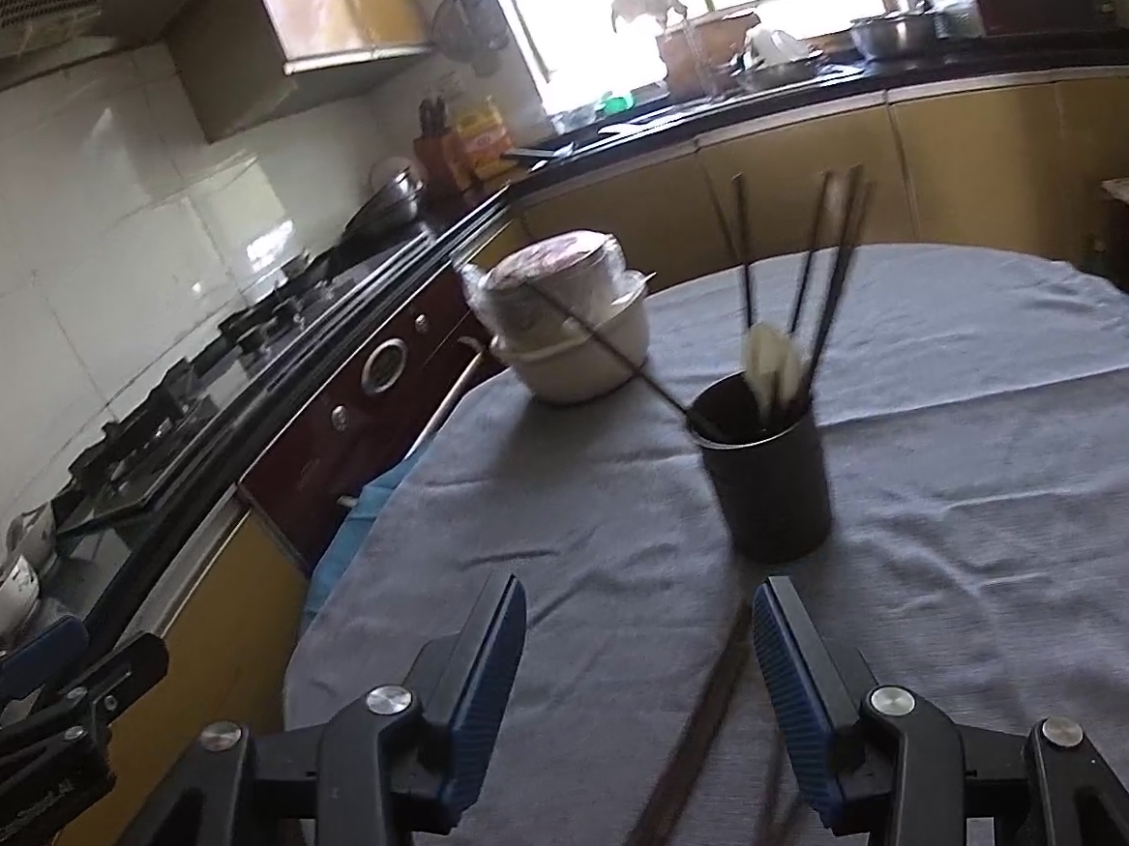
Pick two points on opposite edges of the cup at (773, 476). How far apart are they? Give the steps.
Physical size ~ 12.5 cm
Edges: (734, 374), (803, 555)
Apparent size = sqrt((803 - 734)**2 + (555 - 374)**2) = 194 px
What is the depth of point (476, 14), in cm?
144.3
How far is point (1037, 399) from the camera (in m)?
0.389
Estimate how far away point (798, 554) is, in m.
0.369
